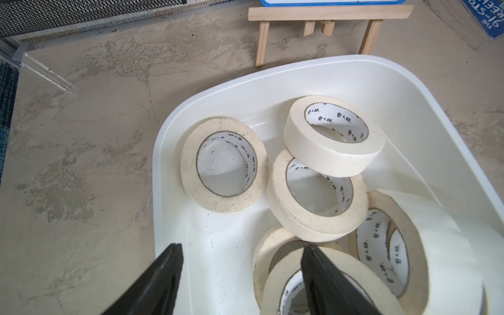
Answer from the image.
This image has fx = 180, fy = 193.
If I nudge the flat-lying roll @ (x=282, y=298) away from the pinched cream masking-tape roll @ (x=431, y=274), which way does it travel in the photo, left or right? left
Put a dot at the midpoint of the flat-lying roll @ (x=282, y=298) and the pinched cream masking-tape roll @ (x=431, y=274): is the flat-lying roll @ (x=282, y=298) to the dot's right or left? left
